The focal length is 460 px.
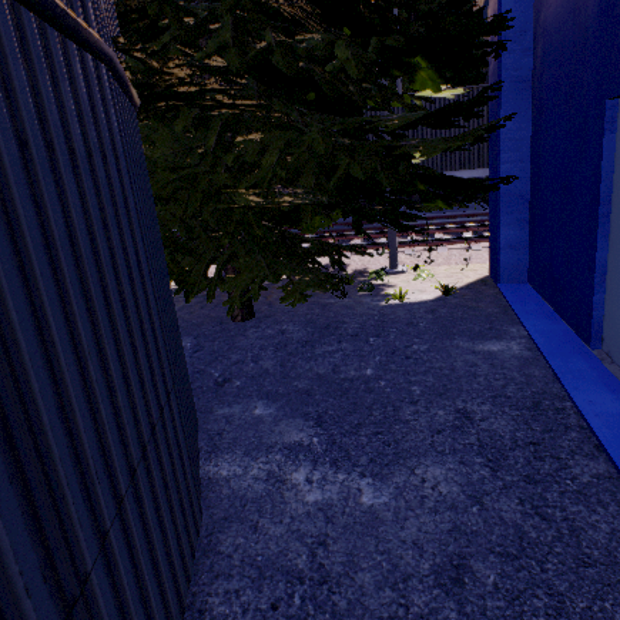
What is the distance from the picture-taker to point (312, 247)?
699cm

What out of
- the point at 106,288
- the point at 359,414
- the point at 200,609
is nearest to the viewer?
the point at 106,288

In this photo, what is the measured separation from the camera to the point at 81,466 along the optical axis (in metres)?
1.55

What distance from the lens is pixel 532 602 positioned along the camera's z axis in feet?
7.16

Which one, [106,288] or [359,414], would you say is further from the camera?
[359,414]

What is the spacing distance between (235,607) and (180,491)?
673 millimetres

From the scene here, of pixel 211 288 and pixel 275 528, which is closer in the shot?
pixel 275 528

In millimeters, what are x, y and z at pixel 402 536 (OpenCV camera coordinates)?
(563, 1355, 2703)

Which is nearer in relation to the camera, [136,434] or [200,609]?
[136,434]

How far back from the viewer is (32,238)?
143cm

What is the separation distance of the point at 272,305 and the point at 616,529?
6.20m

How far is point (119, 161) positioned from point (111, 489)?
5.06 feet

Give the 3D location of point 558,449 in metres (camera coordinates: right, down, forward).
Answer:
(1.85, 1.04, 3.26)

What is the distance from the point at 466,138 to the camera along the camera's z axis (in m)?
4.34

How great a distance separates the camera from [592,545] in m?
2.43

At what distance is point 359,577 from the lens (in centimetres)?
248

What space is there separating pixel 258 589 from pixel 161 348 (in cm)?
142

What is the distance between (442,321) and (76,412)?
5389 mm

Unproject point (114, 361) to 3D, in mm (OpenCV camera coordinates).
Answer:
(-792, 210, 1952)

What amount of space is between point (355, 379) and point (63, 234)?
3598mm

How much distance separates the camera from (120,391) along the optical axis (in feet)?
6.47

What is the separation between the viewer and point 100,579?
1.57 metres

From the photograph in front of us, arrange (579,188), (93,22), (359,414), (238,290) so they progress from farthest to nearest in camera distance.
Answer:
(238,290) > (579,188) > (359,414) > (93,22)
